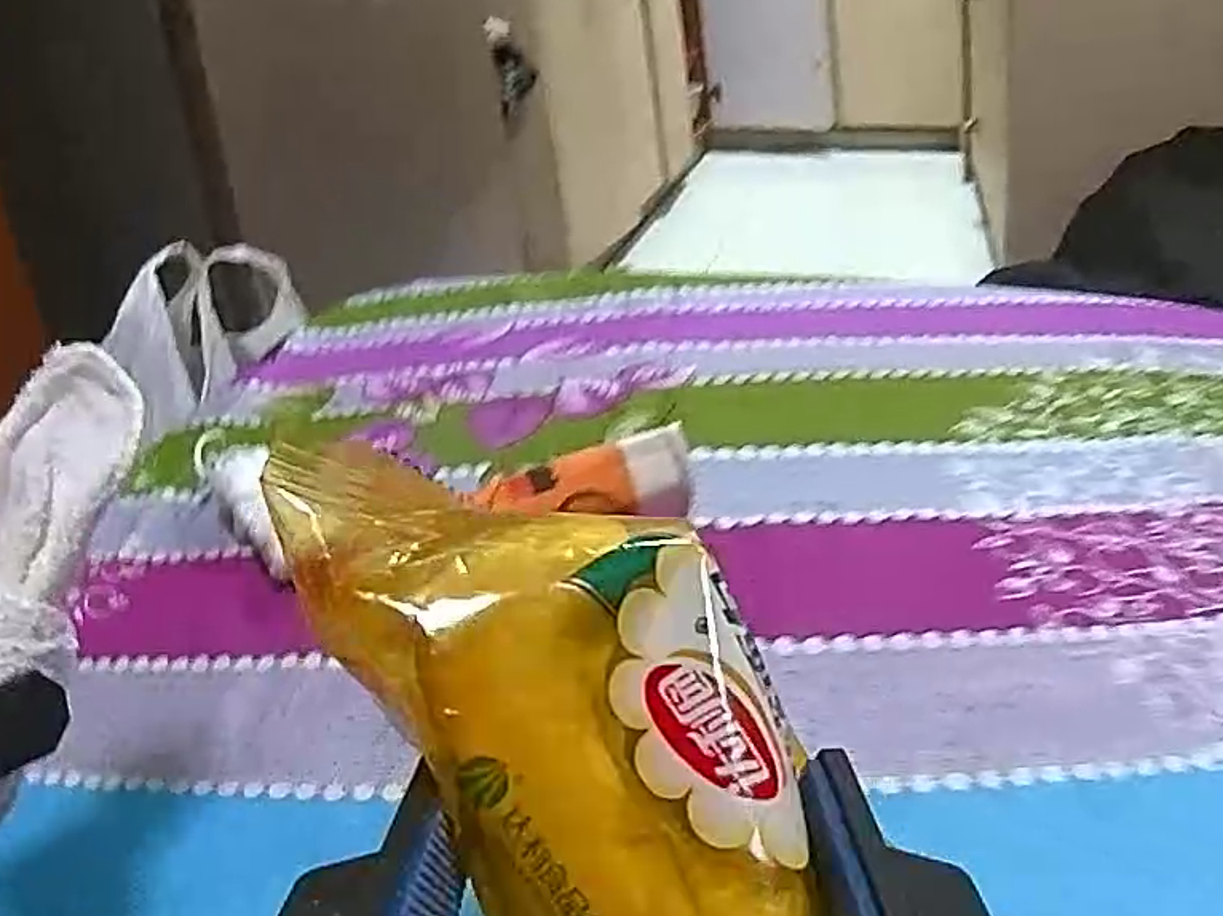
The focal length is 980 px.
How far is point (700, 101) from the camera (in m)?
2.91
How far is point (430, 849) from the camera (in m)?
0.10
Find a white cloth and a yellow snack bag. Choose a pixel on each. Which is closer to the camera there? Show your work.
White cloth: pixel (64, 450), depth ≈ 18.7 cm
Yellow snack bag: pixel (569, 666), depth ≈ 11.1 cm
Comparison: 11.1 < 18.7
Closer to the camera: yellow snack bag
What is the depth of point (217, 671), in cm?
29.3
